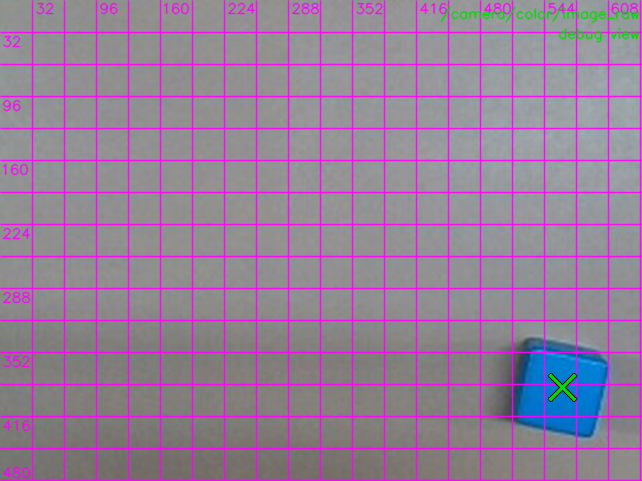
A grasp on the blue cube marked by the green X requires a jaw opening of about 5.4 centimetres.
